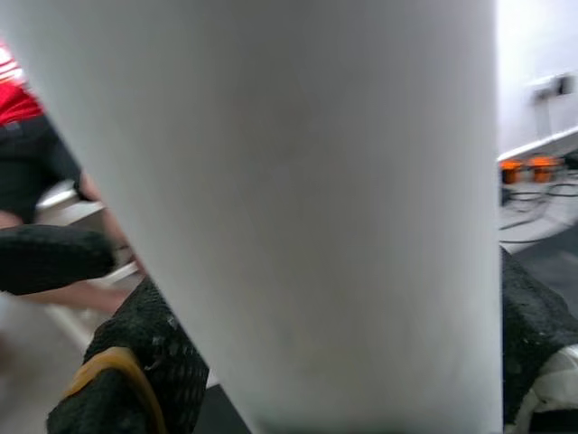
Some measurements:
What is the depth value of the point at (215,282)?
Estimated at 5.2 cm.
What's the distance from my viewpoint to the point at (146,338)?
Estimated at 6.2 cm.
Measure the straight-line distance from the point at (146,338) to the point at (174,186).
It's about 3.2 cm.
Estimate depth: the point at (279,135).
It's about 4.2 cm away.
